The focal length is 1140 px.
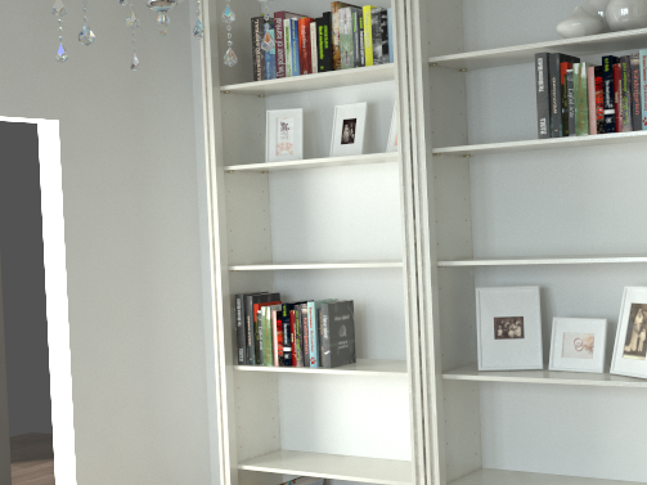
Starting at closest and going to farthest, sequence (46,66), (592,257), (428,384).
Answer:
(592,257) < (428,384) < (46,66)

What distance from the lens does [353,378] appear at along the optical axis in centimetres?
474

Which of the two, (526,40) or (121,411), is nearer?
(526,40)

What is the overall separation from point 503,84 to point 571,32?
20.5 inches

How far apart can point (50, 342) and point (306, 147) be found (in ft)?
4.35

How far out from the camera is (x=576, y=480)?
13.5 feet

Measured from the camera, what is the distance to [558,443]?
13.9 feet

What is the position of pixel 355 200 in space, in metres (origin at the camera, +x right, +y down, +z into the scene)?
(0.13, -0.17, 4.70)

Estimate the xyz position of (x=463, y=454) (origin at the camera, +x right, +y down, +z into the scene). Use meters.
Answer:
(0.53, 0.80, 4.29)

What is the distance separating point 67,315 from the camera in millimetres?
4508

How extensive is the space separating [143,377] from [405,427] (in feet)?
3.73

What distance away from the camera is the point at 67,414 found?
4.53 meters

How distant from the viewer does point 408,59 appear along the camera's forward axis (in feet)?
13.5

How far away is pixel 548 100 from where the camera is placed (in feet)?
12.6

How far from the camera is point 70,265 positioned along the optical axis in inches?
178

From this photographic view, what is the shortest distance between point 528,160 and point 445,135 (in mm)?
322

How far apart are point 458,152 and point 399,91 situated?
0.31m

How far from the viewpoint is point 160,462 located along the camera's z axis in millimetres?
4915

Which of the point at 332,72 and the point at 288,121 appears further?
the point at 288,121

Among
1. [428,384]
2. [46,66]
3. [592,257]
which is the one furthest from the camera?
[46,66]

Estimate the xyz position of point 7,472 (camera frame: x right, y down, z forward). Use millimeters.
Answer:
(-1734, 1262, 6260)

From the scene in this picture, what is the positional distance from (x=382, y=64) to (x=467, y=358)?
115cm

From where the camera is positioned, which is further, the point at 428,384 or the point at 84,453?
the point at 84,453
